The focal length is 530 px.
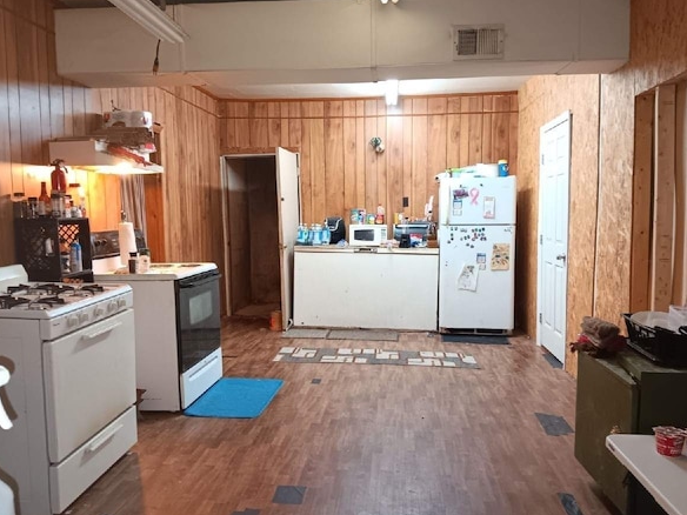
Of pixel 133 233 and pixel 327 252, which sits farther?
pixel 327 252

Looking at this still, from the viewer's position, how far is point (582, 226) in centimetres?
397

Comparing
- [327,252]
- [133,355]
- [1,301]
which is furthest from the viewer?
[327,252]

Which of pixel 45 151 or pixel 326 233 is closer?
pixel 45 151

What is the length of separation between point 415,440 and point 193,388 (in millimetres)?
1574

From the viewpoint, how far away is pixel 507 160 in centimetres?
626

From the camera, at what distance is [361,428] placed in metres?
3.28

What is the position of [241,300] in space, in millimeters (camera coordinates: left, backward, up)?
(1368, -7155, -578)

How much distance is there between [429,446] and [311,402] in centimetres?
100

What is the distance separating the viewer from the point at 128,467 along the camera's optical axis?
2.82 metres

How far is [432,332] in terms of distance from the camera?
5798 mm

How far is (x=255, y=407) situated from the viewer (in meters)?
3.63

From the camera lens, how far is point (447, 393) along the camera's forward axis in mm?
3888

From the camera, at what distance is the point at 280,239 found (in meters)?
5.77

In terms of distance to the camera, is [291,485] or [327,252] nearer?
[291,485]

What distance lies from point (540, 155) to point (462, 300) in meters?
1.66

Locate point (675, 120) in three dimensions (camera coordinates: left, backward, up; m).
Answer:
(-1.78, -2.82, 0.73)

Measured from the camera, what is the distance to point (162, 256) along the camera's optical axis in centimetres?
484

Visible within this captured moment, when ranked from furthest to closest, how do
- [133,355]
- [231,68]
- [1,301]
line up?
[231,68]
[133,355]
[1,301]

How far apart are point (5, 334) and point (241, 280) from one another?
16.1 feet

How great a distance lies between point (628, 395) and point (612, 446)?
0.39 meters

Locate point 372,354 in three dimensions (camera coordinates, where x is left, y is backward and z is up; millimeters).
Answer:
(-270, -4940, -905)

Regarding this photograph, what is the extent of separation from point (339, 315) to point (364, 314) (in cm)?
28
